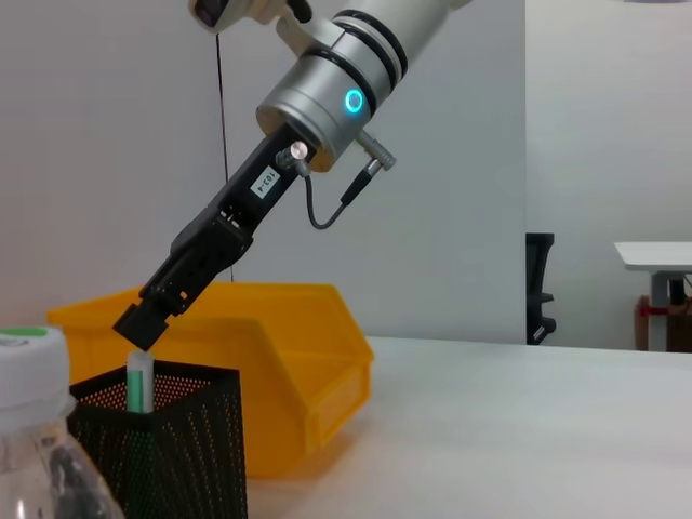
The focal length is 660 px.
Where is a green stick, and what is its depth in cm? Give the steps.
Position in the image: (136, 385)
Endpoints: (127, 381), (154, 381)
Span in pixels = 154 - 127 = 27 px
True span ≈ 1.4 cm
Distance = focal length × true span / span in pixels = 660 × 1.4 / 27 = 34.2 cm
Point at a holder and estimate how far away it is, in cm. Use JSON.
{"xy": [163, 449], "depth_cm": 31.1}
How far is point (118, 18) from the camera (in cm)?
70.3
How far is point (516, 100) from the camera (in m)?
0.790
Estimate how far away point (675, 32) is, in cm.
229.6
